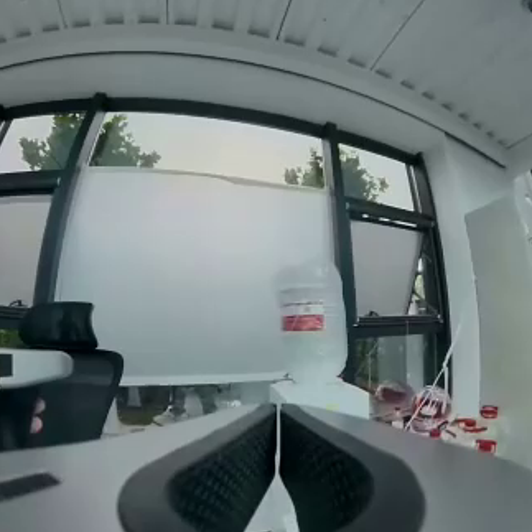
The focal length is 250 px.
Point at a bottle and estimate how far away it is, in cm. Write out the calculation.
Position in the image: (308, 289)
Endpoints: (307, 263), (319, 381)
Size in pixels = √((319 − 307)² + (381 − 263)²) = 119 px
Actual size ≈ 41.4 cm
Distance = focal length × actual size ÷ size in pixels = 250 × 41.4 ÷ 119 = 87.0 cm
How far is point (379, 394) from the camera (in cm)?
170.5
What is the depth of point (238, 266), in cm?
139.7
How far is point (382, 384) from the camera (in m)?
1.71
